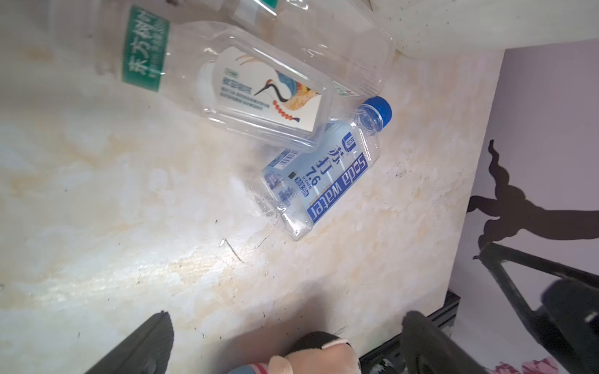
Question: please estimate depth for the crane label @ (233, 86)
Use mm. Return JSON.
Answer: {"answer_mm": 145}

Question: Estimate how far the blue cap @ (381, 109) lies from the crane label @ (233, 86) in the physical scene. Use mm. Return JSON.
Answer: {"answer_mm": 161}

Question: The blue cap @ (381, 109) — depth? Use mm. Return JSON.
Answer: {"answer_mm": 251}

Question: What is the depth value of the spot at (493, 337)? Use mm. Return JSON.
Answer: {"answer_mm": 575}

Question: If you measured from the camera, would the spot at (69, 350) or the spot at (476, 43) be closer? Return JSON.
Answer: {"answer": "spot at (69, 350)"}

